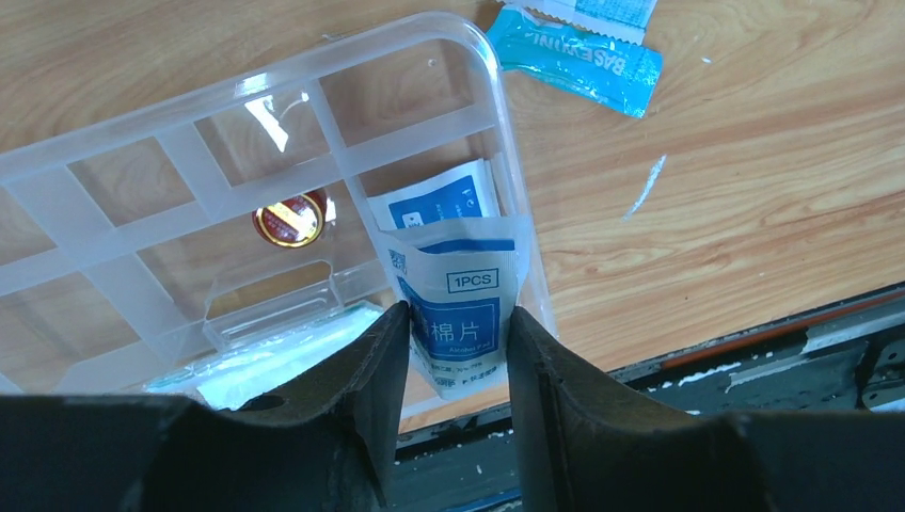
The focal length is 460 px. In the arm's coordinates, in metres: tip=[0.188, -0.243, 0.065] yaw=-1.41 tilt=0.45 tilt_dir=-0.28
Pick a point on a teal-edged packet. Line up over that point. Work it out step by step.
Teal-edged packet: at (592, 64)
Spot straight below the gripper: (456, 314)
Offset right in the picture ≈ 0.060 m
Offset up in the picture ≈ 0.070 m
Picture right, in the arm's axes = (cos(yaw), sin(yaw)) = (cos(-1.41), sin(-1.41)) = (0.160, -0.987)
Picture up, in the arm's axes = (-sin(yaw), cos(yaw)) = (0.987, 0.160)
Move = offset right × picture right + offset up × picture up = 0.060 × (0.160, -0.987) + 0.070 × (0.987, 0.160) = (0.079, -0.048) m
Goal = tip + move = (0.188, -0.243) + (0.079, -0.048) = (0.267, -0.291) m
Distance to move = √(0.079² + (-0.048)²) = 0.092 m
Lined up already (within 0.02 m)? 0.092 ≥ 0.02, so no
